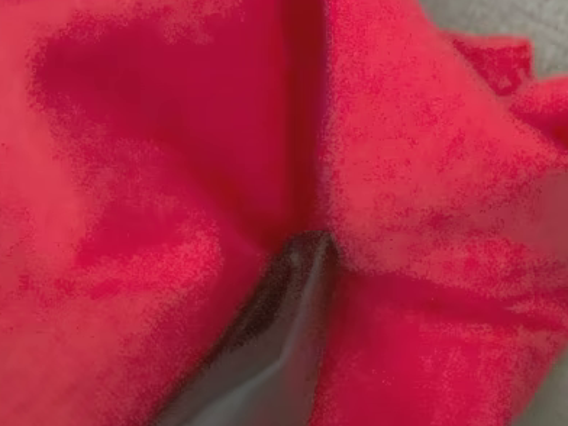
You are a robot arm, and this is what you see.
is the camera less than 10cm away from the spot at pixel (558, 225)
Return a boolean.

True

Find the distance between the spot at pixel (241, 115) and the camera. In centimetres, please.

9.1cm

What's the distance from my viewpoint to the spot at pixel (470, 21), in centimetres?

10.4cm

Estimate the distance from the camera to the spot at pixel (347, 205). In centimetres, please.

9.0cm

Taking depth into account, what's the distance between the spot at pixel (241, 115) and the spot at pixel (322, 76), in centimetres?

1.1cm

